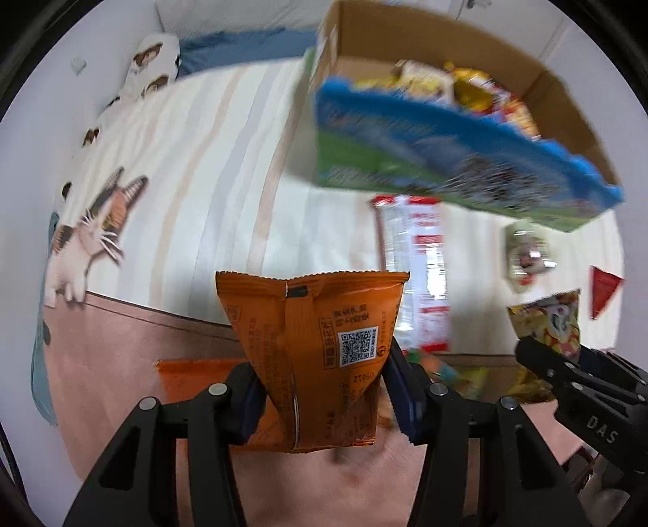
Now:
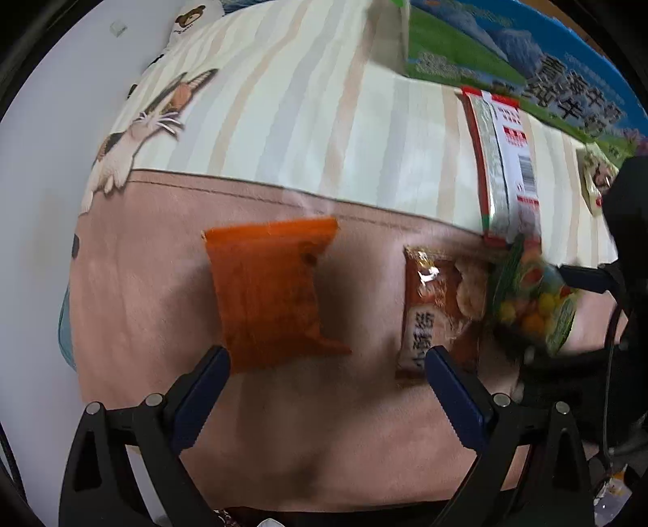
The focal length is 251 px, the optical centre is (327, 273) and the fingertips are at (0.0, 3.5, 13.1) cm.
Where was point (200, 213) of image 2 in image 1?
[149, 342]
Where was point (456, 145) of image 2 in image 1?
[361, 264]
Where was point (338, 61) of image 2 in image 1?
[256, 171]
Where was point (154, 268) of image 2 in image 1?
[121, 380]
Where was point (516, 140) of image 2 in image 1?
[427, 247]
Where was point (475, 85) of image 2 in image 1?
[391, 188]
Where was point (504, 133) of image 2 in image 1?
[414, 244]
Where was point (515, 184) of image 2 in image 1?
[419, 296]
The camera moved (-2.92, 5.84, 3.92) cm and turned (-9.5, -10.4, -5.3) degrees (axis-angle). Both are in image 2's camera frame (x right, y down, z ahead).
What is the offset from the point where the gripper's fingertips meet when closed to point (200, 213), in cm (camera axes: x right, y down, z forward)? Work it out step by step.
Match in image 1: (149, 342)
Lens distortion: too large to triangulate
Estimated depth ≈ 16.4 cm
Right of the camera ≈ -9.3 cm
Down from the camera ≈ -4.5 cm
Offset = (right, down, depth) - fingertips = (-9.3, -4.5, 16.4) - (0.0, 3.5, 13.1) = (-9.3, -8.0, 3.3) cm
If I closed now, would that point be between the fingertips? no
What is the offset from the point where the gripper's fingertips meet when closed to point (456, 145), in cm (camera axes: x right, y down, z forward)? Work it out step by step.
Match in image 1: (361, 264)
Lens distortion: too large to triangulate
Estimated depth ≈ 14.1 cm
Right of the camera ≈ 9.1 cm
Down from the camera ≈ -8.9 cm
Offset = (right, down, depth) - fingertips = (9.1, -8.9, 14.1) - (0.0, 3.5, 13.1) = (9.1, -12.4, 1.0) cm
If I closed now, would that point be between the fingertips? no
